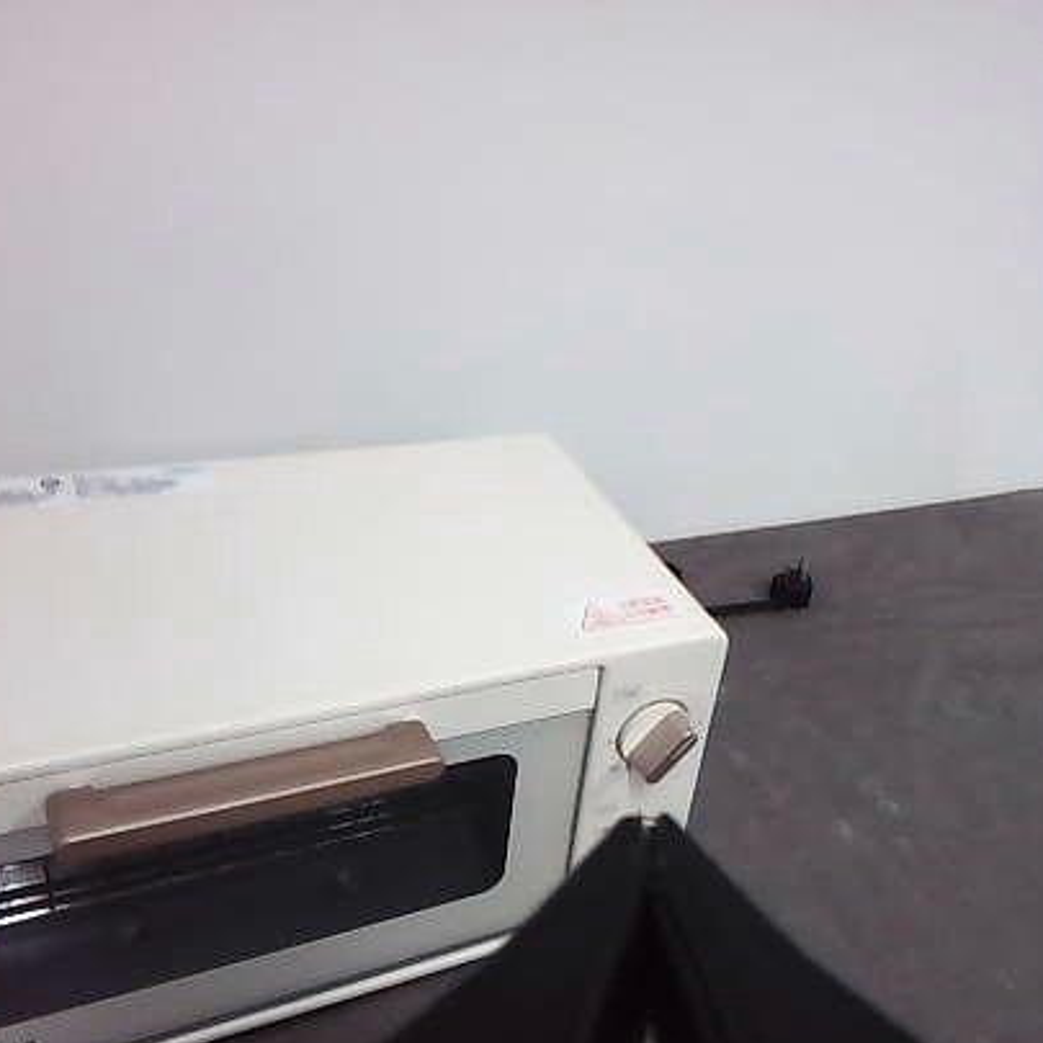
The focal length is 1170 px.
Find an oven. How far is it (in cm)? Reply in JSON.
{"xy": [212, 737], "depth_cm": 42.0}
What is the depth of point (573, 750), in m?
0.522
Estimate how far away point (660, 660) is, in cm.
50.9
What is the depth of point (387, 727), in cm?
45.7
